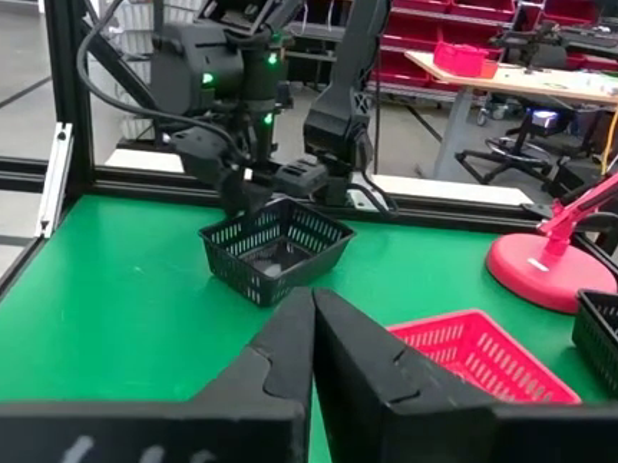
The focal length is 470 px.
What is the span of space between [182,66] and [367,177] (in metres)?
0.41

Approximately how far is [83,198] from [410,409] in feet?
2.09

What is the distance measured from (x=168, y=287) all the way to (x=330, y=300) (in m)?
0.41

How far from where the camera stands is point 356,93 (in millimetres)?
602

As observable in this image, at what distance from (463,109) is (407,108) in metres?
1.75

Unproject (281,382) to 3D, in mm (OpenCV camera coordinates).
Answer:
(-4, 20, 62)

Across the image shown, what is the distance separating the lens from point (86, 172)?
1.978 ft

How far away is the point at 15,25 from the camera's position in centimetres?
491.4

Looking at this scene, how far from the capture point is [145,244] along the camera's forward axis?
536 millimetres

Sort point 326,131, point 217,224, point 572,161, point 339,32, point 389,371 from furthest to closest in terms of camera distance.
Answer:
1. point 339,32
2. point 572,161
3. point 326,131
4. point 217,224
5. point 389,371

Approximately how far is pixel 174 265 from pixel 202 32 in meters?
0.25

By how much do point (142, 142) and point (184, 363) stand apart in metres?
2.16

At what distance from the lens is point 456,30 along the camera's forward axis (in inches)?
146.63

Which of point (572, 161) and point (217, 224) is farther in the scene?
point (572, 161)

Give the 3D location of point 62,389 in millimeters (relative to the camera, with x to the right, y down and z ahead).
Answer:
(-195, 125, 349)

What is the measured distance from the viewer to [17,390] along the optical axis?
0.34 metres

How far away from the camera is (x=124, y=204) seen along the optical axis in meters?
0.61

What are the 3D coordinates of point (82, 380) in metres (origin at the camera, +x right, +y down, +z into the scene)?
(-0.184, 0.121, 0.359)

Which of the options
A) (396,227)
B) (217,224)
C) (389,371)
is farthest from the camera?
(396,227)

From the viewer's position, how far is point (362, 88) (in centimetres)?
61.2

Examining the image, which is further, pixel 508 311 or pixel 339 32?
pixel 339 32

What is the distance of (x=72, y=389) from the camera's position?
13.82 inches

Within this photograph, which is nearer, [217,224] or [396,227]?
[217,224]
